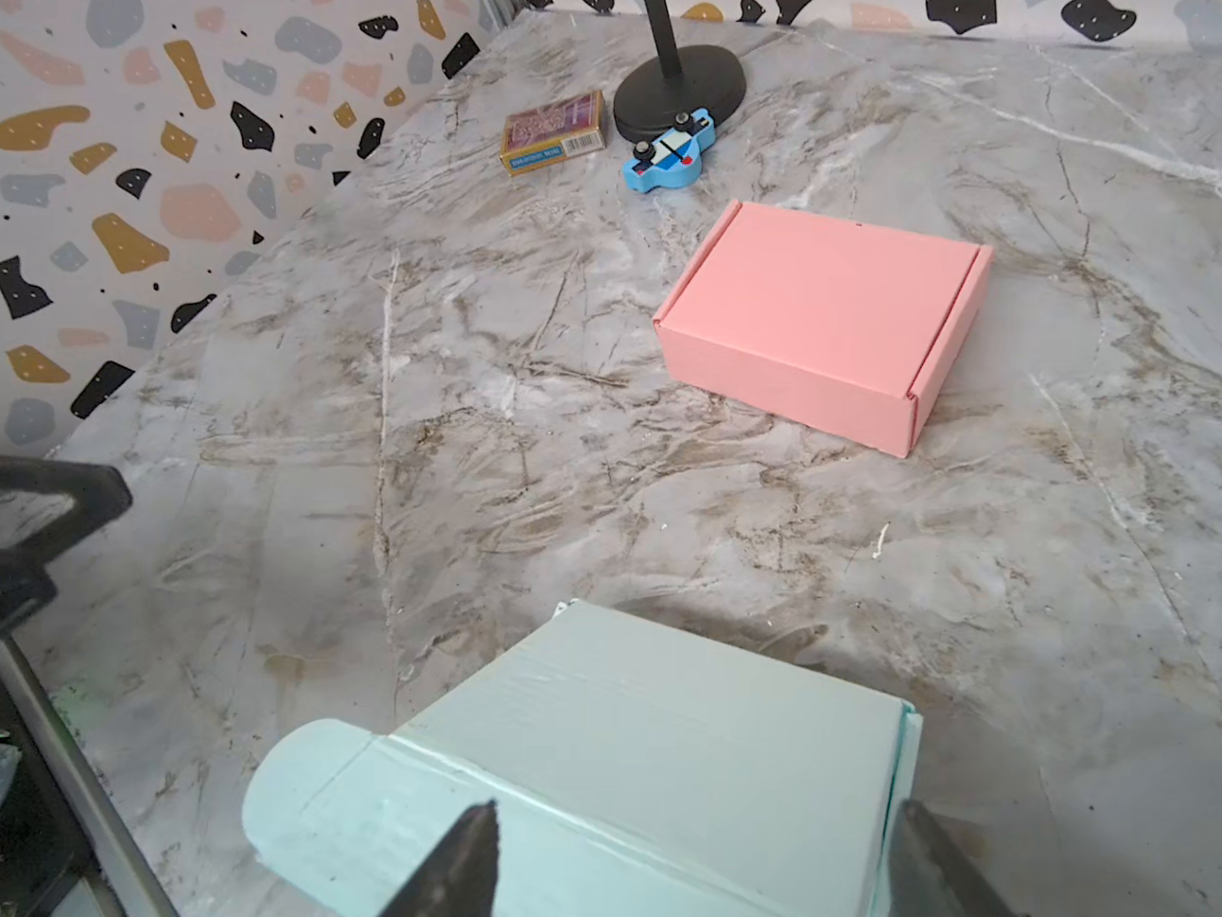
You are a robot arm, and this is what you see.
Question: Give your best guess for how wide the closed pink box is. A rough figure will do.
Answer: 0.11 m

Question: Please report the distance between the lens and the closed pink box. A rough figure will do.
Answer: 0.33 m

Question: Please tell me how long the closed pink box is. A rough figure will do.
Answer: 0.16 m

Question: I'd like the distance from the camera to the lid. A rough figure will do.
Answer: 0.21 m

